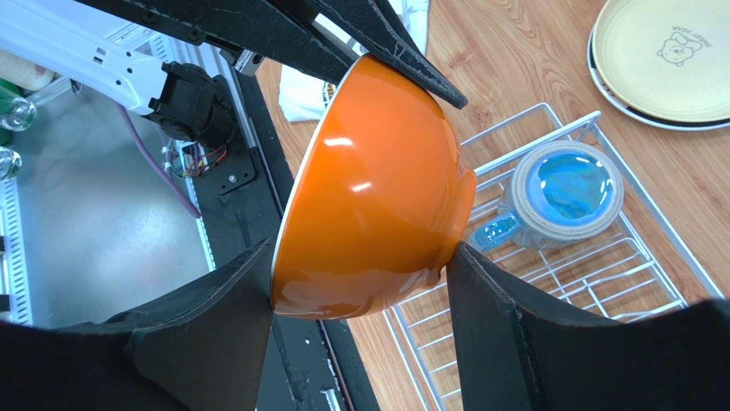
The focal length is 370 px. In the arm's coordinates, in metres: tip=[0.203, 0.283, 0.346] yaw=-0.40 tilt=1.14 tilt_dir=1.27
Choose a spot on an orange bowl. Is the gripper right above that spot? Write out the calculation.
Orange bowl: at (378, 207)
Where the gripper would land: (358, 246)
Error right in the image ≈ 0.016 m
Error up in the image ≈ 0.007 m
Image right, in the arm's axes = (cos(yaw), sin(yaw)) = (cos(-0.40), sin(-0.40)) = (0.921, -0.389)
Image up, in the arm's axes = (-sin(yaw), cos(yaw)) = (0.389, 0.921)
Move = error right · image right + error up · image up = 0.016 · (0.921, -0.389) + 0.007 · (0.389, 0.921) = (0.017, 0.000) m
New position = tip + move = (0.203, 0.283) + (0.017, 0.000) = (0.220, 0.283) m
Length of the move = √(0.017² + 0.000²) = 0.017 m
Lined up (within 0.02 m)? 0.017 < 0.02, so yes
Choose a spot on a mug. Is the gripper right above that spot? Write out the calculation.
Mug: at (561, 200)
Where the gripper would land: (358, 246)
Error right in the image ≈ 0.130 m
Error up in the image ≈ 0.055 m
Image right, in the arm's axes = (cos(yaw), sin(yaw)) = (cos(-0.40), sin(-0.40)) = (0.921, -0.389)
Image up, in the arm's axes = (-sin(yaw), cos(yaw)) = (0.389, 0.921)
Move = error right · image right + error up · image up = 0.130 · (0.921, -0.389) + 0.055 · (0.389, 0.921) = (0.141, 0.000) m
New position = tip + move = (0.203, 0.283) + (0.141, 0.000) = (0.344, 0.283) m
Length of the move = √(0.141² + 0.000²) = 0.141 m
Lined up (within 0.02 m)? 0.141 ≥ 0.02, so no
